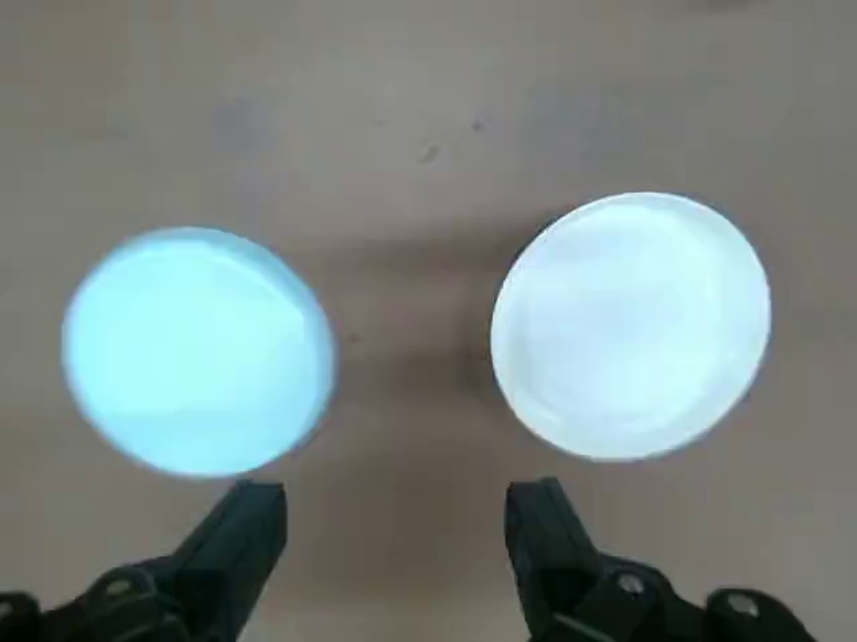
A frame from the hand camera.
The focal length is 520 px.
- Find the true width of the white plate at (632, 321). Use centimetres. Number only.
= 18.8
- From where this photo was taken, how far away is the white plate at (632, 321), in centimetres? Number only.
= 35.8
